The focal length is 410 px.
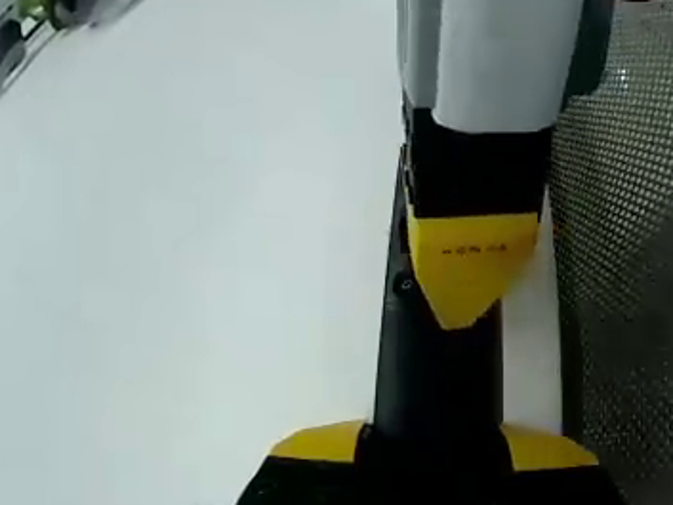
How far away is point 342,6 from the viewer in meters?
0.26

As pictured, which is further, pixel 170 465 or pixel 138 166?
pixel 138 166

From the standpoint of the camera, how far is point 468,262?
7.8 cm

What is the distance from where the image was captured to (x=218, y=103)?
0.23 meters

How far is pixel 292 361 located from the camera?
0.483 feet

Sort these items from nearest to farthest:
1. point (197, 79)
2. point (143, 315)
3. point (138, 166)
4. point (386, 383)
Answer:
point (386, 383) → point (143, 315) → point (138, 166) → point (197, 79)

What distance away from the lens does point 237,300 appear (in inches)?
6.48

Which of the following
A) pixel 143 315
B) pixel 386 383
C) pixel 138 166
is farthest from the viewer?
pixel 138 166

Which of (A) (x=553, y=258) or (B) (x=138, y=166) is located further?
(B) (x=138, y=166)

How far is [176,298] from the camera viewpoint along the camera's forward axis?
6.78 inches

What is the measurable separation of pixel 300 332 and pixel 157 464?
87mm

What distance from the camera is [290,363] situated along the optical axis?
0.15 m

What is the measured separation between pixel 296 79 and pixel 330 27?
0.06m

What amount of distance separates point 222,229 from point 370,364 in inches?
3.65

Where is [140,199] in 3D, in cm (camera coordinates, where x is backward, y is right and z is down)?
(-20.8, -11.3, -2.7)

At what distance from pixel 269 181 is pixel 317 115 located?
0.05m

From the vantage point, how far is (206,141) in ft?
0.71

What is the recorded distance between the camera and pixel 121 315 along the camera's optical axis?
0.577ft

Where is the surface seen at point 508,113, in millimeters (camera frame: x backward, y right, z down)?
(-50, 23, -19)

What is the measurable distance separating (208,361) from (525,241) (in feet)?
0.43

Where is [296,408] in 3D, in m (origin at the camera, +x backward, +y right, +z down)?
(-0.138, -0.017, 0.056)

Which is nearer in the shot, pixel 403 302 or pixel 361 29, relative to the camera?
pixel 403 302

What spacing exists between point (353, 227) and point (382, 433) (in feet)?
0.28
